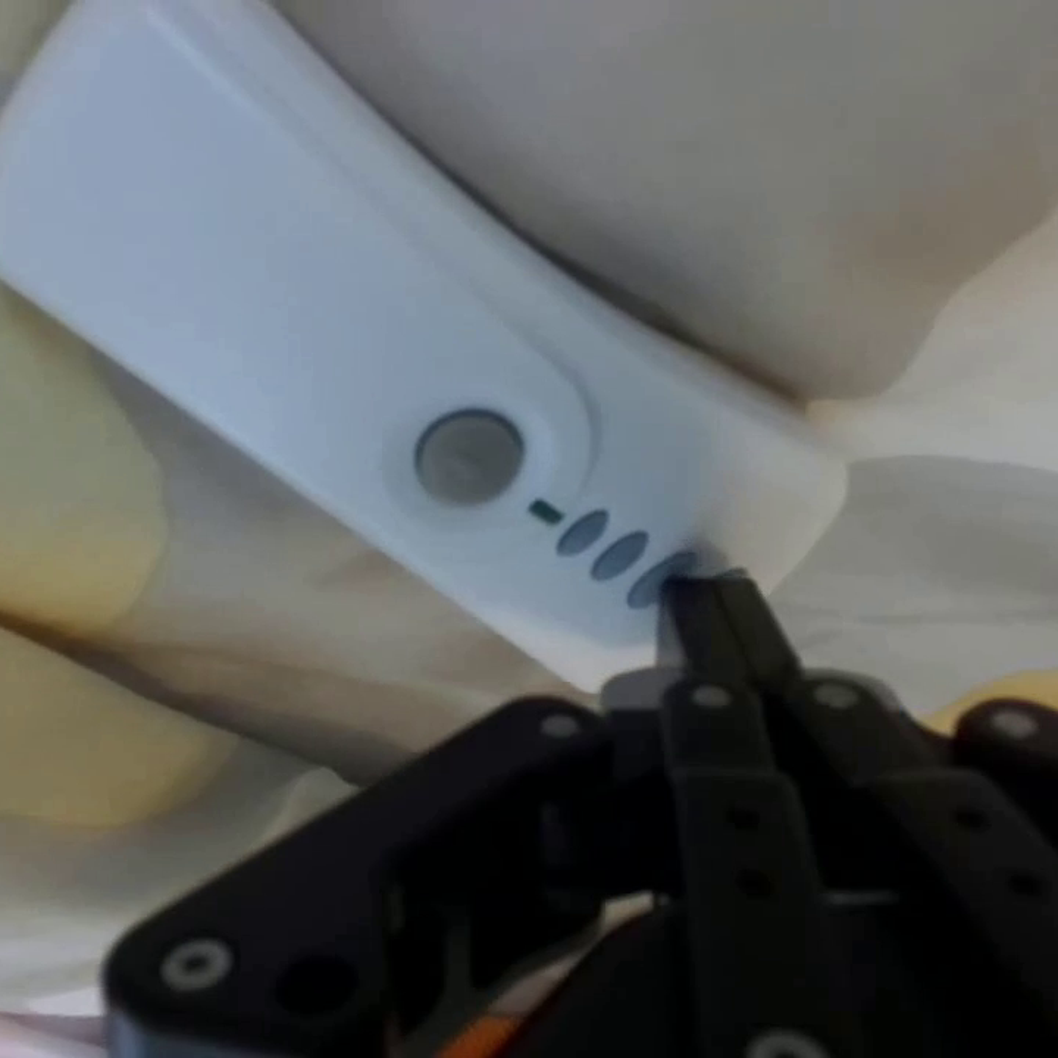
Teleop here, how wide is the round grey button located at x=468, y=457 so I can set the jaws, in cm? That'd be about 1.5 centimetres.
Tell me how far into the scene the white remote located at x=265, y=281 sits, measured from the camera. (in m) The white remote located at x=265, y=281 sits about 0.132 metres away.
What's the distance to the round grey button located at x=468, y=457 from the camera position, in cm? The round grey button located at x=468, y=457 sits about 14.8 centimetres away.
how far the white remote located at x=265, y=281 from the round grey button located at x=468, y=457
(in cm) Roughly 3.5 centimetres.
